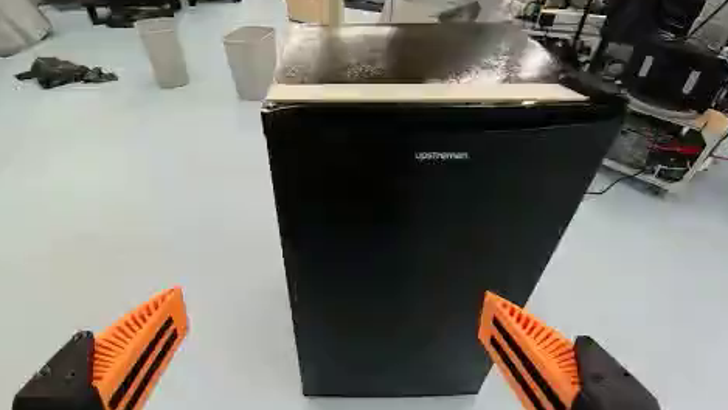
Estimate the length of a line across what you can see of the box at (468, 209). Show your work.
Actual size ~ 45.0 cm
Edges: (277, 209), (576, 209)
Size in pixels = 576 - 277 = 299 px
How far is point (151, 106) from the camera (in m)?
2.320
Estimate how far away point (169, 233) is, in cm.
142.6
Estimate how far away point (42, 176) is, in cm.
173.6
